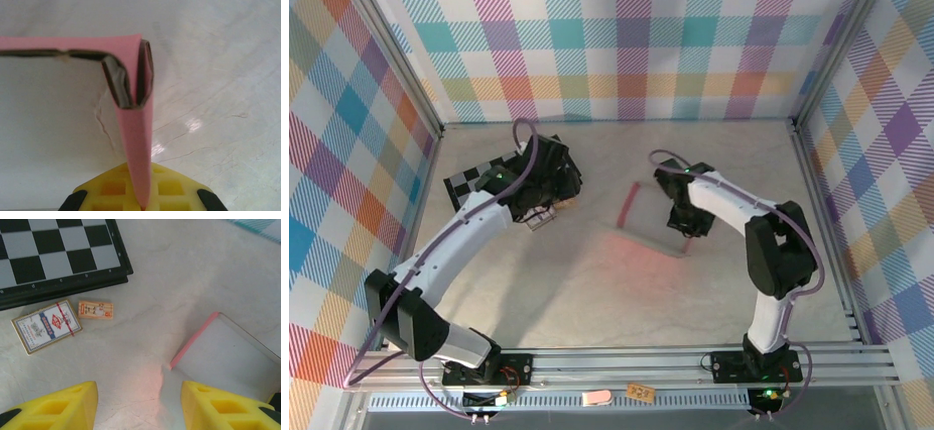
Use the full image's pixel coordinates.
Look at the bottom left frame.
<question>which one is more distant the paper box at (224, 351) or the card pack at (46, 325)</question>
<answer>The paper box.</answer>
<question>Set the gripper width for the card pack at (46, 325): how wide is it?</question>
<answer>~58 millimeters.</answer>
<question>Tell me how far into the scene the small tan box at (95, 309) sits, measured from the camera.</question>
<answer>~298 millimeters.</answer>
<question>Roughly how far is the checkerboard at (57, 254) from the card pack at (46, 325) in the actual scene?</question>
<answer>~113 millimeters.</answer>
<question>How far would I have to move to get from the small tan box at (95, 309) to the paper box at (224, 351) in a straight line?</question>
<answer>~290 millimeters.</answer>
